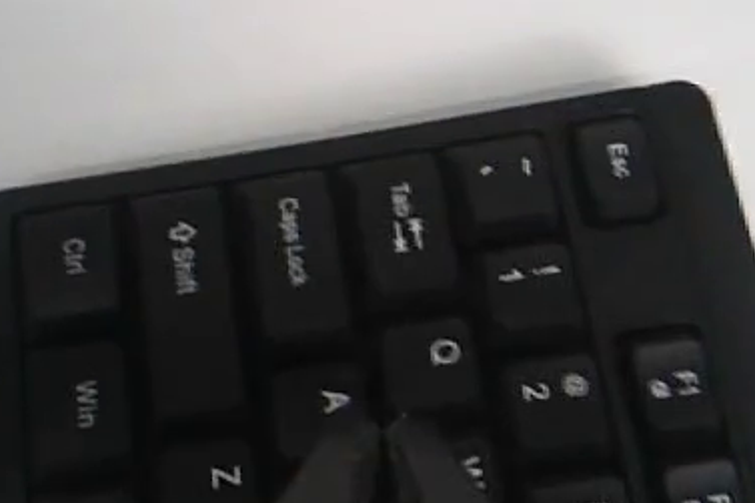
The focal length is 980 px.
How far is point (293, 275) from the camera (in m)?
0.17
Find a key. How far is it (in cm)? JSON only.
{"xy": [185, 285], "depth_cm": 16.5}
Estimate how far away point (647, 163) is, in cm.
16.8
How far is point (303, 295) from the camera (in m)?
0.16
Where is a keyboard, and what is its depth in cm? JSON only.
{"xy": [527, 275], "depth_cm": 16.3}
